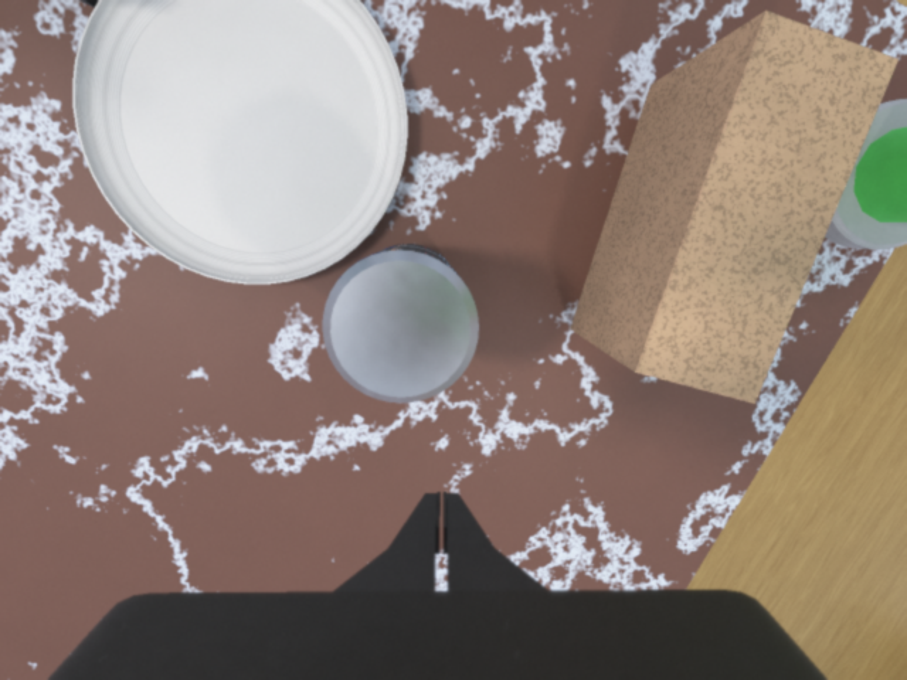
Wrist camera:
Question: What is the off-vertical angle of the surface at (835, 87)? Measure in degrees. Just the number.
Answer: 90

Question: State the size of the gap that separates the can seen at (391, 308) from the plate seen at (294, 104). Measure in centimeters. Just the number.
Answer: 1.1

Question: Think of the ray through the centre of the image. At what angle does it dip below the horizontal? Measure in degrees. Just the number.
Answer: 77

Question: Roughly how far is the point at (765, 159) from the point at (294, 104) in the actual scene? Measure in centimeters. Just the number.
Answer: 25.2

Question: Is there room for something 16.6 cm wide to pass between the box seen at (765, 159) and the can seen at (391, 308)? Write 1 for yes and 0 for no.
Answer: 0

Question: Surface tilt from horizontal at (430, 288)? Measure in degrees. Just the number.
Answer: 0

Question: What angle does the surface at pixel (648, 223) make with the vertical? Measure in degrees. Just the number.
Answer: 0

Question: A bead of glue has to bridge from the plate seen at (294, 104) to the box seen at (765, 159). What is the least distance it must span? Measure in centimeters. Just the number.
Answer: 13.3

